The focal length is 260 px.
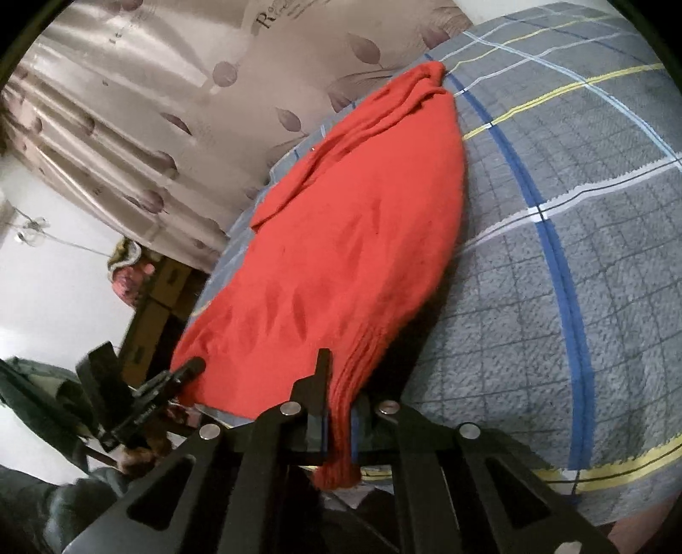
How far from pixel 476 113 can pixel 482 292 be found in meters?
0.177

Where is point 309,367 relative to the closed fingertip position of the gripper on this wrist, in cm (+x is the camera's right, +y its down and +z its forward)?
(-2.0, 1.3, 2.9)

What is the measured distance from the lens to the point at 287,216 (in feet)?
1.219

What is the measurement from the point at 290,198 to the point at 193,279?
103.7 centimetres

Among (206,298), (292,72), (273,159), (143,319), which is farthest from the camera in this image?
(143,319)

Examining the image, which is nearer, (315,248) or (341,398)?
(341,398)

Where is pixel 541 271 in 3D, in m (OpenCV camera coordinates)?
(0.084, -0.007, 0.086)

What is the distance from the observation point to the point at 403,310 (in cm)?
11.2

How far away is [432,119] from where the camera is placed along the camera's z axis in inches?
7.97

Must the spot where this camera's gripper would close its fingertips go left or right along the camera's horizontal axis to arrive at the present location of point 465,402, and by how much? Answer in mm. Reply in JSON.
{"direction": "right", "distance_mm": 47}

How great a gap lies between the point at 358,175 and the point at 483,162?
0.469ft

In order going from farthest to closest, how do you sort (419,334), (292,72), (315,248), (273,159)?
(273,159)
(292,72)
(315,248)
(419,334)

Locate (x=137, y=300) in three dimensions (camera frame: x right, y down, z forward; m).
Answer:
(-1.060, 0.062, 1.072)

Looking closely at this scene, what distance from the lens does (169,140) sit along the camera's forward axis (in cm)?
60.0

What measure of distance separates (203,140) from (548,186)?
32.82 inches

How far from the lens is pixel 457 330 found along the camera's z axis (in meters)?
0.104

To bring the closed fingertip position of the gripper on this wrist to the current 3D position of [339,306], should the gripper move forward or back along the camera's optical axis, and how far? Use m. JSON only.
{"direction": "forward", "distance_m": 0.039}

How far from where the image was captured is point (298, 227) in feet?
1.011

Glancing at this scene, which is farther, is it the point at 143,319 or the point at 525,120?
the point at 143,319

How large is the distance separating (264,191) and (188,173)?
307 mm

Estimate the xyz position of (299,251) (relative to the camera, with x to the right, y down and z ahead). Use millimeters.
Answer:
(-41, -37, 260)

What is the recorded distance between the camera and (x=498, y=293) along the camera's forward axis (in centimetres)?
9.8

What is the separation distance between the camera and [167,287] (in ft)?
3.581

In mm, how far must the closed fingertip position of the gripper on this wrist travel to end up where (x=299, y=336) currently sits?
60

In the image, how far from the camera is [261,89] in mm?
500

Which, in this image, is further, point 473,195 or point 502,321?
point 473,195

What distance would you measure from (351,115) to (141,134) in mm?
730
